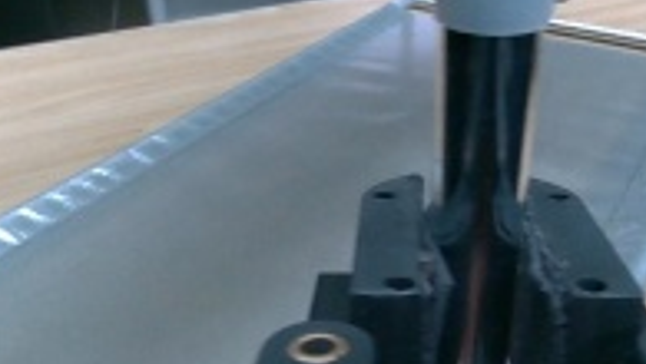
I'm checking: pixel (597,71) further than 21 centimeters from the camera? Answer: yep
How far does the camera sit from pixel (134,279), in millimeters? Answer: about 304 millimeters
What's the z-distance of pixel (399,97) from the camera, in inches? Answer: about 17.6 inches
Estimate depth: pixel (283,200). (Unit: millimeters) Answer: about 352 millimeters
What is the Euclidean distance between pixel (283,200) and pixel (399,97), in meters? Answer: about 0.132 meters
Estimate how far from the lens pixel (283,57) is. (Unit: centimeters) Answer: about 51.2 centimeters
